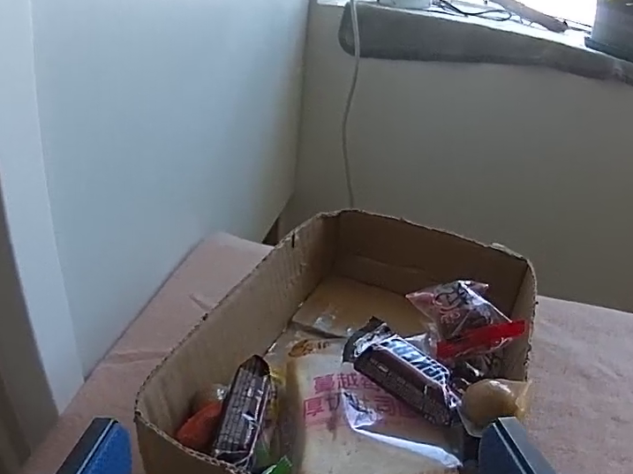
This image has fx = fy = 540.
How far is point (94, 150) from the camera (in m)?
0.30
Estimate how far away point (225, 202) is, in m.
0.58
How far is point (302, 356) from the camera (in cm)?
30.9
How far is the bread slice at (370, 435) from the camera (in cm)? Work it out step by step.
Physical span ~ 7.6 cm
Endpoints: (290, 442), (441, 429)
Span in the image = sqrt((441 - 290)**2 + (442 - 429)**2) = 152 px
Distance = focal length * physical span / span in the image = 540 * 7.6 / 152 = 27.0 cm
